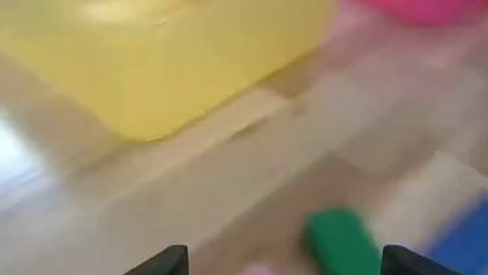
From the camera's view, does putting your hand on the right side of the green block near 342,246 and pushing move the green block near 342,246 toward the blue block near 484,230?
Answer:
no
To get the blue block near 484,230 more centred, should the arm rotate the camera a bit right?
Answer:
yes
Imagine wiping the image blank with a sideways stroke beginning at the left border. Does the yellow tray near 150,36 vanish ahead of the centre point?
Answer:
yes
